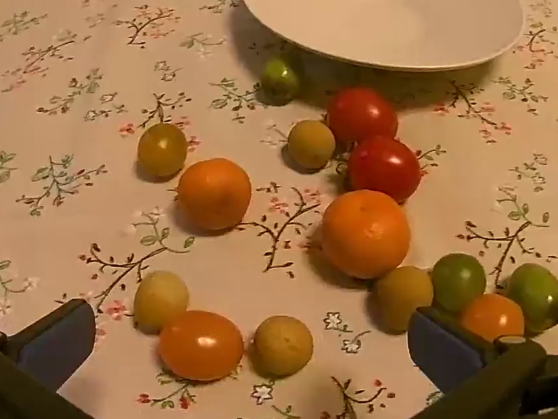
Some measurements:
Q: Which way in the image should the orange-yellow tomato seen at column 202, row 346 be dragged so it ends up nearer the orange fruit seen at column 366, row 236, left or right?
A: right
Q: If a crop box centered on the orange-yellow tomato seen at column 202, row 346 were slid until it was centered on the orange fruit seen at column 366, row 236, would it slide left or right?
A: right
